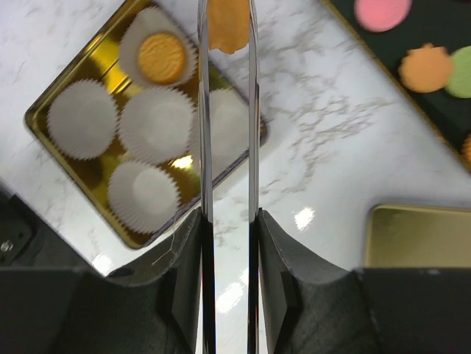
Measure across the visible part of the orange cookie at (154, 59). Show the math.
True size ≈ 4.9 cm
Opposite edges: (138, 62), (185, 55)
Apparent size = √((185 - 138)² + (62 - 55)²) = 48 px
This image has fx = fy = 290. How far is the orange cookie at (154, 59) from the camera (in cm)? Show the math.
Distance = focal length · true size / apparent size = 290 · 4.9 / 48 = 29.6 cm
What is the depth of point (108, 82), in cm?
27.7
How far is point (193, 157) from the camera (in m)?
0.271
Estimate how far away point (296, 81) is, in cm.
28.3
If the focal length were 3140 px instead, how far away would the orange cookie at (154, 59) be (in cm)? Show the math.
Distance = focal length · true size / apparent size = 3140 · 4.9 / 48 = 320.5 cm
